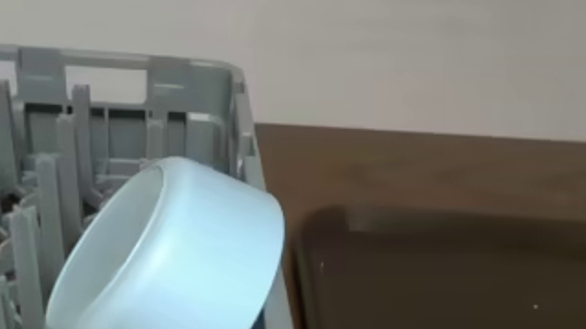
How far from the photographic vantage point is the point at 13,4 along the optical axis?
21.31 inches

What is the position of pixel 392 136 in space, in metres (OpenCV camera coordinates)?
(0.101, -0.027, 0.629)

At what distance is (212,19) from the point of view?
573 mm

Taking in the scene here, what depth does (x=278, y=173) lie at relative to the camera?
52.4 centimetres

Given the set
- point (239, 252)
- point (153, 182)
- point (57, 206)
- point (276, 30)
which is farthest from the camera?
point (276, 30)

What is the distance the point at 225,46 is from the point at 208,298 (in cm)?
41.0

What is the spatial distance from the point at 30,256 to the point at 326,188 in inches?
11.18

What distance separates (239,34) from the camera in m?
0.582

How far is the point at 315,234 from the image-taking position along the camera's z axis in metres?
0.436

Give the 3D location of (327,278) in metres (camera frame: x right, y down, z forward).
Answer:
(0.023, 0.076, 0.392)

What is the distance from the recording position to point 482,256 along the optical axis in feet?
1.448

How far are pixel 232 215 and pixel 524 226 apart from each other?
0.323 metres

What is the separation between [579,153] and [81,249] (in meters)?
0.558

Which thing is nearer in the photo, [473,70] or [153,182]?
[153,182]

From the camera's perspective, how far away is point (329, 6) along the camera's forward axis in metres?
0.583

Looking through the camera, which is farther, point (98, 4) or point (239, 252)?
point (98, 4)

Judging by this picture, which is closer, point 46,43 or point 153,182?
point 153,182

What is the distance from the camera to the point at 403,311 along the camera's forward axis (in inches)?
14.59

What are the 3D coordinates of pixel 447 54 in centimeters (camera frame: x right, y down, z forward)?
(15.3, -10.9, 62.0)

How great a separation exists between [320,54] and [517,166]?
0.222 m

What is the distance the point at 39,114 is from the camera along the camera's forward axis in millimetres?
453

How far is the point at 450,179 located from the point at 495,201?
4.6cm

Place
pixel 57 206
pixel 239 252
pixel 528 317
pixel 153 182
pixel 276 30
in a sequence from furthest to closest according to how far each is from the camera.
pixel 276 30, pixel 528 317, pixel 57 206, pixel 153 182, pixel 239 252
